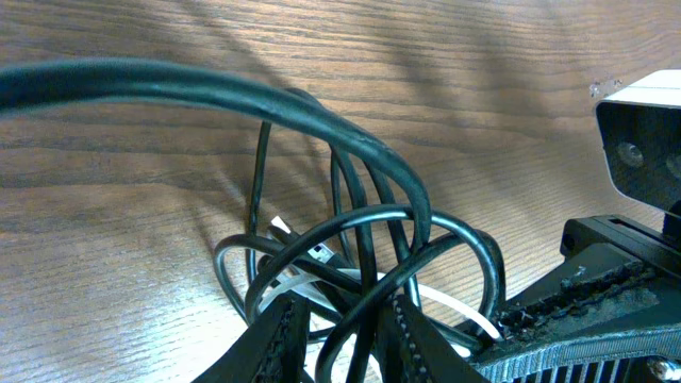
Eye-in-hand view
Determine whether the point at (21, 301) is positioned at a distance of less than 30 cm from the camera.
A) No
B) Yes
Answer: B) Yes
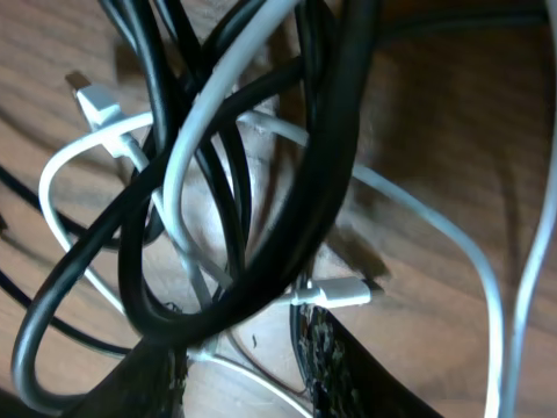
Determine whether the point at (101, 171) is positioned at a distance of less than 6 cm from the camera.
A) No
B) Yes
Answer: A) No
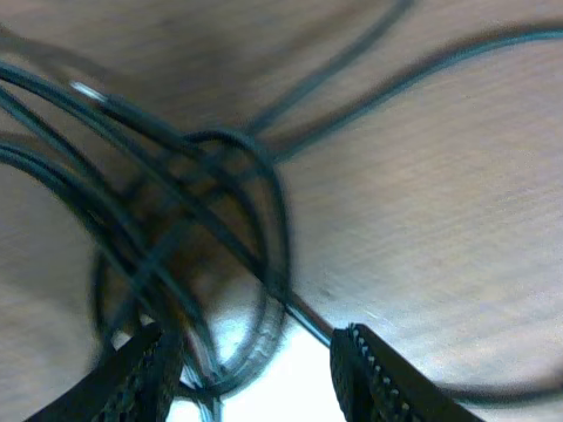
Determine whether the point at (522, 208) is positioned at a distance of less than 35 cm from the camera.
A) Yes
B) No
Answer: A) Yes
